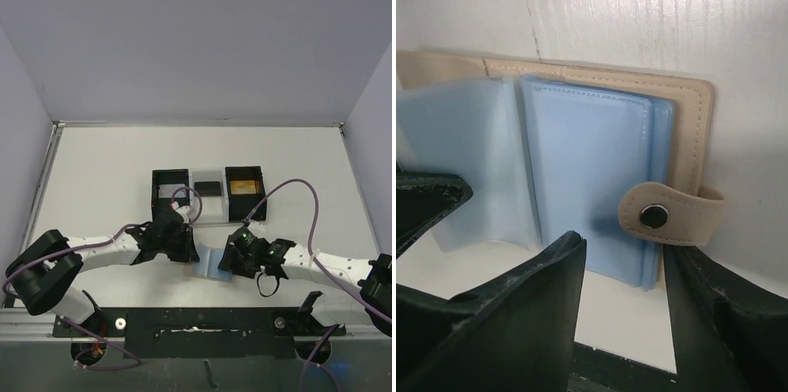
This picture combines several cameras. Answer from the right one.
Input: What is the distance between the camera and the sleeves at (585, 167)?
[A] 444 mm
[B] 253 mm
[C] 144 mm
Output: C
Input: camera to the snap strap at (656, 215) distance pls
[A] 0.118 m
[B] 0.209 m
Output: A
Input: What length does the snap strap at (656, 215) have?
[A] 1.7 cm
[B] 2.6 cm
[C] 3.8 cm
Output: C
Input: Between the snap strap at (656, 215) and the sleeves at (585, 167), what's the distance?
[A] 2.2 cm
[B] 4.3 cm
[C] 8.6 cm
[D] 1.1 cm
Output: B
